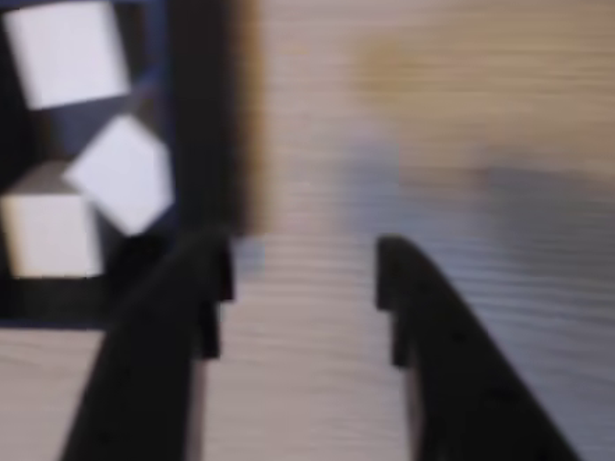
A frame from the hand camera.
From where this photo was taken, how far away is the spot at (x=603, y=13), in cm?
It's roughly 16.0cm from the lens.

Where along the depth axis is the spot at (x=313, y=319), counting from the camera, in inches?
I'd say 8.1in.

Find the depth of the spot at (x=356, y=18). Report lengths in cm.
It's roughly 17.1cm from the lens.

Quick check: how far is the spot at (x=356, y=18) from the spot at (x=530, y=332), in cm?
They're about 11.2cm apart.

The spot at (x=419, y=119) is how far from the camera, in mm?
About 178mm.

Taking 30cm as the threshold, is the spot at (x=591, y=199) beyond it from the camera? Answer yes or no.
no

